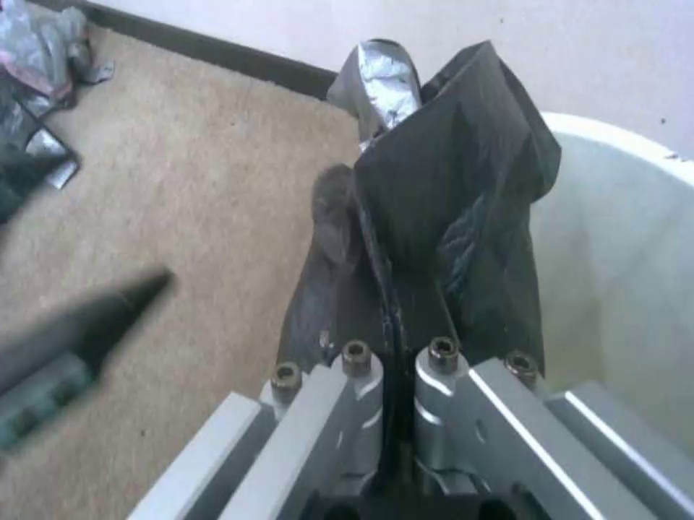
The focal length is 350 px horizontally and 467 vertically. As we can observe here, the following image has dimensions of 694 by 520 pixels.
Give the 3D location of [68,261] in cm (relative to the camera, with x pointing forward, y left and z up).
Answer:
(63.0, 50.9, -0.2)

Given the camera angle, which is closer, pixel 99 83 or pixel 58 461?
pixel 58 461

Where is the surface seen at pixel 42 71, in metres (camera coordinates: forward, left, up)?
(0.794, 0.700, 0.323)

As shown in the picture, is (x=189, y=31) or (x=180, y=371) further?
(x=189, y=31)

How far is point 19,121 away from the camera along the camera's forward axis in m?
0.741

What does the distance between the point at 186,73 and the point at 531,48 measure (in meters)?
0.719

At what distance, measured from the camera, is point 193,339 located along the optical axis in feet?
1.734

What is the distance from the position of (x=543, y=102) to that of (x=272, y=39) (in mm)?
487

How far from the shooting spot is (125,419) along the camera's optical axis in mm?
494

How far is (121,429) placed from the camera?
489mm

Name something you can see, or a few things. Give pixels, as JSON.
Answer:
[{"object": "film", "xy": [441, 231]}]

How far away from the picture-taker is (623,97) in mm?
425

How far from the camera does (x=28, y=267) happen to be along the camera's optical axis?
2.095ft

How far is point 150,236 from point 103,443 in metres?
0.264

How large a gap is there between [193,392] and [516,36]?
56.2 centimetres

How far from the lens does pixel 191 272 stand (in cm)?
57.9

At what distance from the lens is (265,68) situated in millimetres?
733
